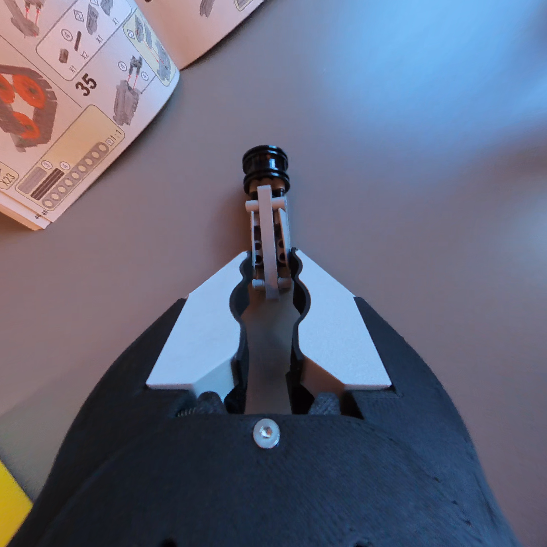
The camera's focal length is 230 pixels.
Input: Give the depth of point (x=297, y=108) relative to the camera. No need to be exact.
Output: approx. 7 in
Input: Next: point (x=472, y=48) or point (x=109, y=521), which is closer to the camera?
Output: point (x=109, y=521)
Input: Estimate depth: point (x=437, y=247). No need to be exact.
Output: approx. 6 in
